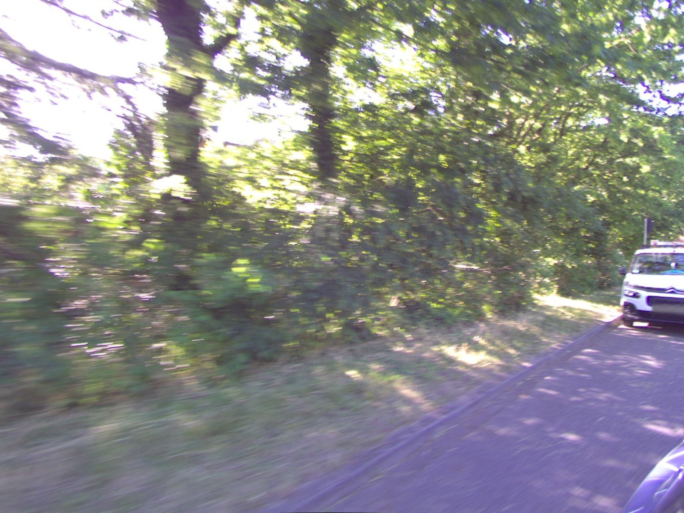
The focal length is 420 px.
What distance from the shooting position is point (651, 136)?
12.2 meters

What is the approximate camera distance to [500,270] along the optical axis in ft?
28.8

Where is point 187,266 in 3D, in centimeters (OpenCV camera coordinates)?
(-168, 11, 458)

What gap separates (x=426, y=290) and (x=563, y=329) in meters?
2.75

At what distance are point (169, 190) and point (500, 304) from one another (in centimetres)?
662

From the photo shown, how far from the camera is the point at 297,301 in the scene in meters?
4.56

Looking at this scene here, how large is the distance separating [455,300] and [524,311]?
205 cm

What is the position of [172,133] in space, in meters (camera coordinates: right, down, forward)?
(-1.40, -0.98, 3.44)

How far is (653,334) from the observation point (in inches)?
331

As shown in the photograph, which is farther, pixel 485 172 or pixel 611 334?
pixel 611 334

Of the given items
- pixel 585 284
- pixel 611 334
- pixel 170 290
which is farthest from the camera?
pixel 585 284

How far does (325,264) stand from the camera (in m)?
4.60

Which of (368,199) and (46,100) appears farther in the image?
(368,199)

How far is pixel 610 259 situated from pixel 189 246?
16.6 metres

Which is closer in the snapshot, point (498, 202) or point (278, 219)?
point (278, 219)

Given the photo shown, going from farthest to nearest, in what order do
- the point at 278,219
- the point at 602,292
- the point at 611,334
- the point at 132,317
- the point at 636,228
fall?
the point at 636,228 > the point at 602,292 > the point at 611,334 > the point at 278,219 > the point at 132,317

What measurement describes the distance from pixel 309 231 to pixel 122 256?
6.20 ft

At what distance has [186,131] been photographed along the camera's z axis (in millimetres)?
3575

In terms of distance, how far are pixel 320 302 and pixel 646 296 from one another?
792 centimetres

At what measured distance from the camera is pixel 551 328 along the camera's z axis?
7883 mm

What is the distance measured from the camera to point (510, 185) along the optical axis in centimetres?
798

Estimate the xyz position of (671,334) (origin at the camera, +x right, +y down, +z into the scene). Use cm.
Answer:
(646, 146, 851)

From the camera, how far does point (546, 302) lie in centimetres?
1143
